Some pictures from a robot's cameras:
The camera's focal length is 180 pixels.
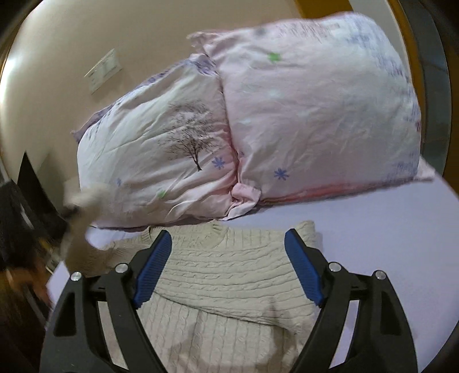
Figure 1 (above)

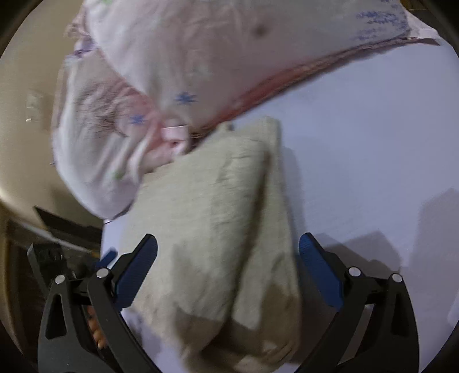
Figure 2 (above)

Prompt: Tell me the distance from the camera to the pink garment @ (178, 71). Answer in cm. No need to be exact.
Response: 16 centimeters.

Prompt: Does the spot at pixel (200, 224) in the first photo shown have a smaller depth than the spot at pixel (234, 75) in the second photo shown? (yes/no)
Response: No.

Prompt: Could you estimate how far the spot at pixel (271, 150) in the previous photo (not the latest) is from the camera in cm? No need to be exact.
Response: 28 centimeters.

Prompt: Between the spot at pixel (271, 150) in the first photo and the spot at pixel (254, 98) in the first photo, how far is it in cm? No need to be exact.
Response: 9 centimeters.

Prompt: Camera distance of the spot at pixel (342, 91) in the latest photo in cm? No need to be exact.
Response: 13 centimeters.

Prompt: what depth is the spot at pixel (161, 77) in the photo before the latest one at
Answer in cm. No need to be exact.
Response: 29 centimeters.

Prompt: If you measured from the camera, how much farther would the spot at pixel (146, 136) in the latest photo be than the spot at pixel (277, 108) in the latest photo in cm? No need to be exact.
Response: 9 centimeters.

